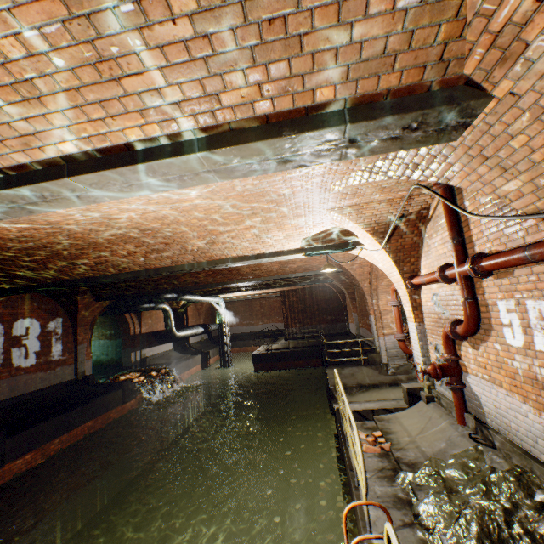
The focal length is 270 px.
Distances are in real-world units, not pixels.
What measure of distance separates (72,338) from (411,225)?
15314mm

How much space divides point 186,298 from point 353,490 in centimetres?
1372

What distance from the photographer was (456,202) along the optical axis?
4562 mm

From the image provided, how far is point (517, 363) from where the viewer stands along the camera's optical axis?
3.62m

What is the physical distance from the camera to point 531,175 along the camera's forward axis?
90.7 inches

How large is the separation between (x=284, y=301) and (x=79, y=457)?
1501 cm

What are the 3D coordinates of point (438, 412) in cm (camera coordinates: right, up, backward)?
(350, -296, -572)

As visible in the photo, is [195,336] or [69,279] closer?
[69,279]

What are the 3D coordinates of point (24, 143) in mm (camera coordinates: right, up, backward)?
(-2059, 1070, -2260)

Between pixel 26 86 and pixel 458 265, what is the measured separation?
547cm

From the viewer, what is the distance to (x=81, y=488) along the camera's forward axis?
33.7ft

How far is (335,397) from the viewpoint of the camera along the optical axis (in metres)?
9.94

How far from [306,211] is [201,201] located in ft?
6.89

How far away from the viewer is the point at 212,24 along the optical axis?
1.59 meters

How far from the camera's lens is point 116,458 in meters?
12.1

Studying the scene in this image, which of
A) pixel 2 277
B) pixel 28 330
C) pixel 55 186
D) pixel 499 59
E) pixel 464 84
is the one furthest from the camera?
pixel 28 330

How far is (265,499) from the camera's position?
472 inches

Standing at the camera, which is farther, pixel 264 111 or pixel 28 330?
pixel 28 330

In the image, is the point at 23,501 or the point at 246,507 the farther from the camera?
the point at 246,507

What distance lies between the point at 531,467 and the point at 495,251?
280 cm

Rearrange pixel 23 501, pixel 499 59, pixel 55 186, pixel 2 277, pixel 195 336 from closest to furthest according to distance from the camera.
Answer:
pixel 499 59 < pixel 55 186 < pixel 2 277 < pixel 23 501 < pixel 195 336

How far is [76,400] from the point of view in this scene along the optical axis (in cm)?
1138

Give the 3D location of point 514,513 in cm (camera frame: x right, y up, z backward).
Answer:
(273, -272, -306)
